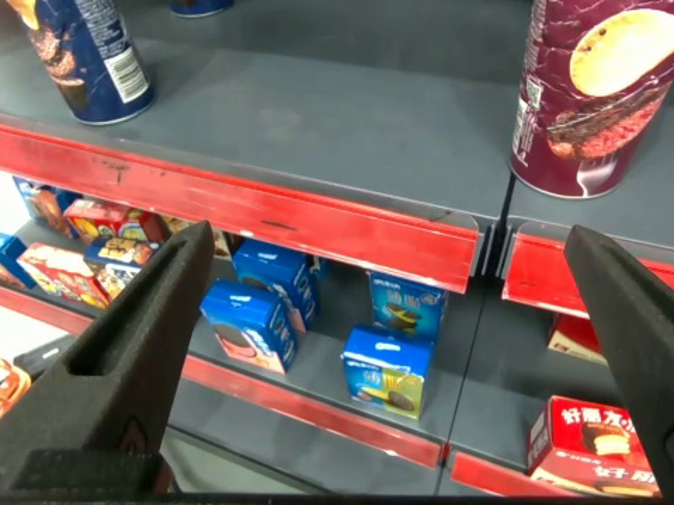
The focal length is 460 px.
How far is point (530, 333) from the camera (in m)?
0.659
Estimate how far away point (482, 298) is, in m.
0.697
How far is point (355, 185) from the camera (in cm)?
28.7
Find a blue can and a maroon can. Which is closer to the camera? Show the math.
Blue can: pixel (79, 39), depth ≈ 30.8 cm
Maroon can: pixel (610, 46), depth ≈ 19.6 cm
Depths: 19.6 < 30.8
Closer: maroon can
